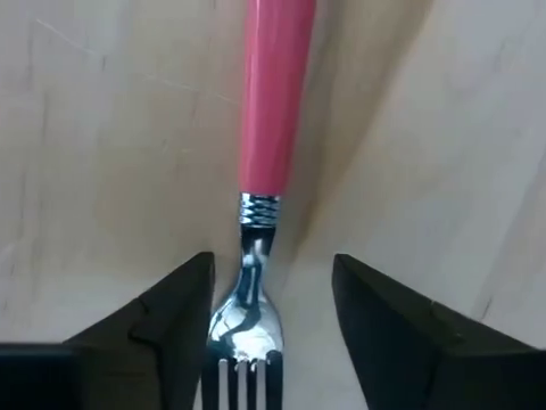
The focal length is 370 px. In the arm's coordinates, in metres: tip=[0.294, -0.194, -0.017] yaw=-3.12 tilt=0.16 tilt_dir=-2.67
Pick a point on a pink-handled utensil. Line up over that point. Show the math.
Pink-handled utensil: at (243, 366)
Where the gripper would land: (279, 271)
Error right in the picture: about -0.012 m
Error up in the picture: about -0.027 m
Picture right, in the arm's axes = (cos(yaw), sin(yaw)) = (cos(-3.12), sin(-3.12)) = (-1.000, -0.022)
Picture up, in the arm's axes = (-sin(yaw), cos(yaw)) = (0.022, -1.000)
Move = error right * picture right + error up * picture up = -0.012 * (-1.000, -0.022) + (-0.027) * (0.022, -1.000) = (0.011, 0.027) m
New position = tip + move = (0.294, -0.194) + (0.011, 0.027) = (0.305, -0.167) m
Distance to move = sqrt(0.011^2 + 0.027^2) = 0.029 m
Lined up already (within 0.02 m)? 0.029 >= 0.02, so no
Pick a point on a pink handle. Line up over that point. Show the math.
Pink handle: at (279, 17)
Where the gripper would land: (279, 271)
Error right in the picture: about -0.004 m
Error up in the picture: about 0.066 m
Picture right, in the arm's axes = (cos(yaw), sin(yaw)) = (cos(-3.12), sin(-3.12)) = (-1.000, -0.022)
Picture up, in the arm's axes = (-sin(yaw), cos(yaw)) = (0.022, -1.000)
Move = error right * picture right + error up * picture up = -0.004 * (-1.000, -0.022) + 0.066 * (0.022, -1.000) = (0.005, -0.066) m
New position = tip + move = (0.294, -0.194) + (0.005, -0.066) = (0.299, -0.260) m
Distance to move = sqrt(0.005^2 + (-0.066)^2) = 0.066 m
Lined up already (within 0.02 m)? 0.066 >= 0.02, so no
